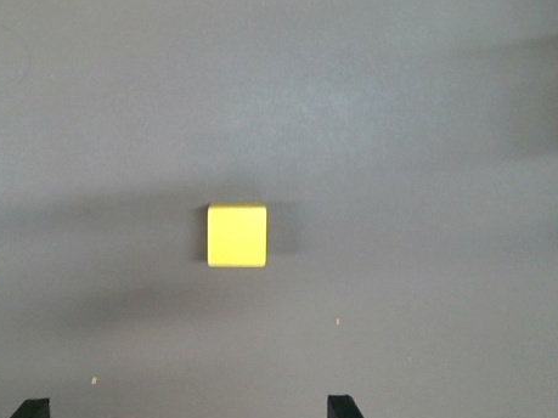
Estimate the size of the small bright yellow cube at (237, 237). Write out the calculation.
True span ≈ 5.2 cm
Edges: (237, 204), (237, 266)
Span in pixels = 266 - 204 = 62 px
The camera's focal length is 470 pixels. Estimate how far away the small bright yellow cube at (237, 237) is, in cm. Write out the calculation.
Depth = focal length · true span / span in pixels = 470 · 5.2 / 62 = 39.4 cm
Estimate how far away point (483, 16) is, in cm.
40.8
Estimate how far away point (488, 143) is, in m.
0.425
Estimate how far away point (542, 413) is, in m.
0.463
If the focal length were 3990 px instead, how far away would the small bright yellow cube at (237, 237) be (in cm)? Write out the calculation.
Depth = focal length · true span / span in pixels = 3990 · 5.2 / 62 = 334.6 cm
